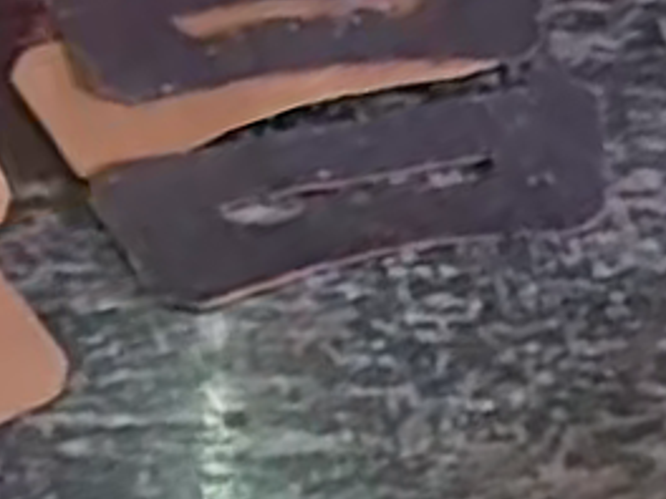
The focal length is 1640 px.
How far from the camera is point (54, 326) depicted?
1.234 ft

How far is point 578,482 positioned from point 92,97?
0.145m

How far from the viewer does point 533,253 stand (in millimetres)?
390

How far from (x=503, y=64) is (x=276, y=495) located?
12.5 cm

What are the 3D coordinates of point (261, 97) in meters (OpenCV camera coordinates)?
(-0.017, -0.037, 0.397)

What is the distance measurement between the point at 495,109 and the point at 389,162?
0.030 meters

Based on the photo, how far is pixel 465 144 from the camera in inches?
15.75

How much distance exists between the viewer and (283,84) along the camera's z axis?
39.8 cm

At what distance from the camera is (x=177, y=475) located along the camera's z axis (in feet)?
1.186

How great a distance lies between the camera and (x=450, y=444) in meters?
0.367

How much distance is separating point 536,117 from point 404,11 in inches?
1.69

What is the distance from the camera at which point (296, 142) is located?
0.402 meters

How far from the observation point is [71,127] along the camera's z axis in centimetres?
39.2

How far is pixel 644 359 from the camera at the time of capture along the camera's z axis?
37.8 centimetres

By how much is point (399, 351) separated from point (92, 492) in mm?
76

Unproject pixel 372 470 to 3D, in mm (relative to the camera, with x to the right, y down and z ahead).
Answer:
(9, 49, 365)

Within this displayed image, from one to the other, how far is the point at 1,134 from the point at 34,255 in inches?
1.29

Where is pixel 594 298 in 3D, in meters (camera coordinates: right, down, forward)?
(0.061, 0.011, 0.386)
